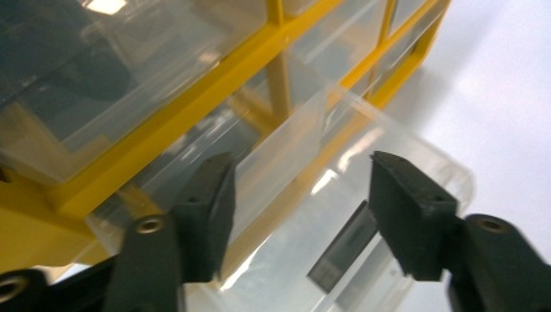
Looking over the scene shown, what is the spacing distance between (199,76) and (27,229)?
0.079m

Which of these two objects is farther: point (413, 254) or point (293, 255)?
point (293, 255)

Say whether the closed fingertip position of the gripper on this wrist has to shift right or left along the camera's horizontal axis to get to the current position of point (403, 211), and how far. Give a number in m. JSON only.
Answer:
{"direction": "right", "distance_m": 0.027}

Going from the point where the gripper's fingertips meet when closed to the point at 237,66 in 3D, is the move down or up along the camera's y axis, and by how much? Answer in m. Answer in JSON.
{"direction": "up", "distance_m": 0.047}

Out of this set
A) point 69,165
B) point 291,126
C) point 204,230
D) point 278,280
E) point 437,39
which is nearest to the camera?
point 204,230

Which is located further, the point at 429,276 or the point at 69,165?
the point at 69,165

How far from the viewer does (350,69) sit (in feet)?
0.779

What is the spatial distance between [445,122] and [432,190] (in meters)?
0.322

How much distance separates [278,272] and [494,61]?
1.314ft

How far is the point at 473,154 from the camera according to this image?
1.067 ft

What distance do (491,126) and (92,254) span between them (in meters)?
0.412

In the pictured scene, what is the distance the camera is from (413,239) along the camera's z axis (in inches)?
2.97

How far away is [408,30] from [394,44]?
0.087 ft

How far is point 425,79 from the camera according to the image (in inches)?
14.95

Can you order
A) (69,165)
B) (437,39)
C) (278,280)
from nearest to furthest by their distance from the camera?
(69,165), (278,280), (437,39)

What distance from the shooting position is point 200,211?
0.070 meters

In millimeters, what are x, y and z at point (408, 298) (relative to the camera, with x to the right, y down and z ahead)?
(125, 134, 264)

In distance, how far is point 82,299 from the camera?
6.1cm

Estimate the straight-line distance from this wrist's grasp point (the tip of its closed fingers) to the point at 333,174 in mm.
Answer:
221

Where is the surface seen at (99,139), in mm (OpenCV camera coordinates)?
(-65, -6, 103)

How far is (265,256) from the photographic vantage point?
0.952 feet

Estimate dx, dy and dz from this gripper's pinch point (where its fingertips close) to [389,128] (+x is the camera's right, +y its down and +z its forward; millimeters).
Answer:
(37, -19, 1)

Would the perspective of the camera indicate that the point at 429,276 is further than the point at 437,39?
No

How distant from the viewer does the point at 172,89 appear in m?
0.114

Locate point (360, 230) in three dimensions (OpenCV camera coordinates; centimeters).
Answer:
(5.2, 4.5, 17.2)

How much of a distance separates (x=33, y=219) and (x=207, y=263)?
58 mm

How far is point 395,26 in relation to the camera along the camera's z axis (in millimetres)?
252
